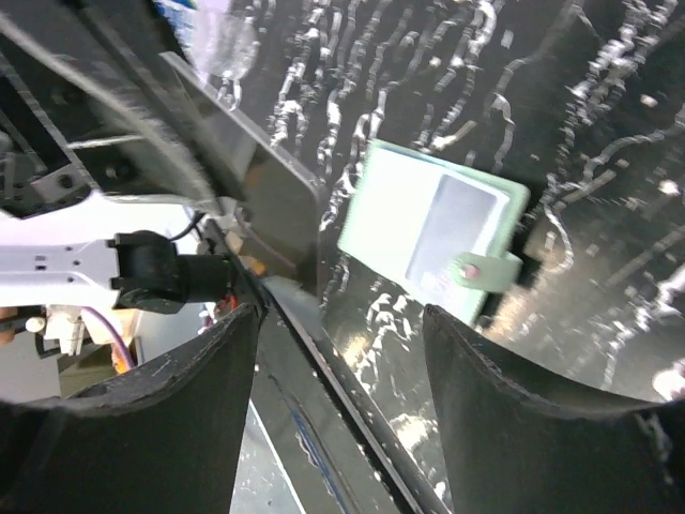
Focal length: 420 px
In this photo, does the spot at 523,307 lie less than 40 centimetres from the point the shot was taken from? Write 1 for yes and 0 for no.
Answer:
1
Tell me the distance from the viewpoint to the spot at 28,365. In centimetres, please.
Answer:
I'd say 216.5 centimetres.
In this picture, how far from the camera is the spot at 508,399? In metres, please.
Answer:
Roughly 0.072 metres.
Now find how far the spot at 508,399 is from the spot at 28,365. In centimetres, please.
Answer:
That's roughly 274.1 centimetres.
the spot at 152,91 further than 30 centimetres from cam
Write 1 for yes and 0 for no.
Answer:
0
